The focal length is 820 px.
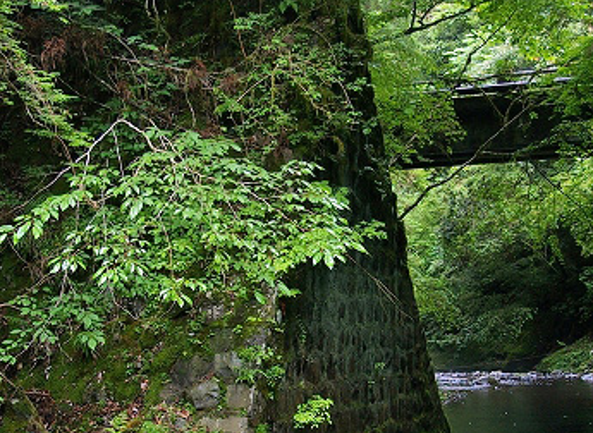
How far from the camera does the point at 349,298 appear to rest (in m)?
9.41

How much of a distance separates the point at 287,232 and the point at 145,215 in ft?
3.88

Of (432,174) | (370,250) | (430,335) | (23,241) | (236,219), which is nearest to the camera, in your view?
(236,219)

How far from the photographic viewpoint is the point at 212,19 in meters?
9.41

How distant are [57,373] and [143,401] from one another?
0.95 meters

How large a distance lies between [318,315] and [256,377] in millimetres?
1583

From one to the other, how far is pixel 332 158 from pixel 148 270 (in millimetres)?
3107

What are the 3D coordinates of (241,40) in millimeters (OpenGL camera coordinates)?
(-572, 1850, -8917)

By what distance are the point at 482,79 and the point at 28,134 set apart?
6.70 meters

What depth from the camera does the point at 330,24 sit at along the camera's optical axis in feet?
30.8

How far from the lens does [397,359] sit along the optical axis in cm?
1088

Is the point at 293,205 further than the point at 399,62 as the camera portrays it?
No

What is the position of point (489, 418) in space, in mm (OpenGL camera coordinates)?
(3567, -3738, -14821)

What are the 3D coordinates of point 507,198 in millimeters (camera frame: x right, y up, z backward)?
(4331, 368, -16692)

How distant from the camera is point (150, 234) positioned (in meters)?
7.70

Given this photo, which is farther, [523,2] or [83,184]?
[523,2]

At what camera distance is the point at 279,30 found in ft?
29.0

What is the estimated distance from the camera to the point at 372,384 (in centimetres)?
981

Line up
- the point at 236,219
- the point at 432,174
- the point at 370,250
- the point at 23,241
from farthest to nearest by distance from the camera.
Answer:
1. the point at 432,174
2. the point at 370,250
3. the point at 23,241
4. the point at 236,219

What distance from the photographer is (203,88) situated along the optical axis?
8490mm

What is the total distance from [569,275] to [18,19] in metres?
18.7

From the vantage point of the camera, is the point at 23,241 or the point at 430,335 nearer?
the point at 23,241

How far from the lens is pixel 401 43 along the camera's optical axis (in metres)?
11.7
